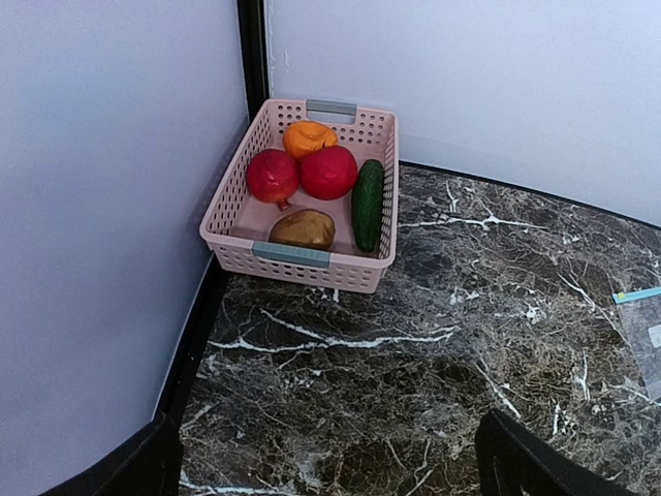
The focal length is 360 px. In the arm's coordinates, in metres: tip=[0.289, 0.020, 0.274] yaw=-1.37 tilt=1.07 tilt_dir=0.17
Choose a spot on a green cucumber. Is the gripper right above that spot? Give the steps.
Green cucumber: pixel (368, 204)
Going straight down, the gripper lands at: (314, 468)
Gap right in the picture ≈ 0.068 m
Gap up in the picture ≈ 0.309 m
Picture right, in the arm's axes = (cos(yaw), sin(yaw)) = (cos(-1.37), sin(-1.37)) = (0.199, -0.980)
Picture up, in the arm's axes = (-sin(yaw), cos(yaw)) = (0.980, 0.199)
Move = gap right · picture right + gap up · picture up = 0.068 · (0.199, -0.980) + 0.309 · (0.980, 0.199) = (0.316, -0.005) m
Target = tip + move = (0.289, 0.020) + (0.316, -0.005) = (0.605, 0.015) m
Distance to move = √(0.316² + (-0.005)²) = 0.316 m
Lined up (within 0.02 m)? 0.316 ≥ 0.02, so no
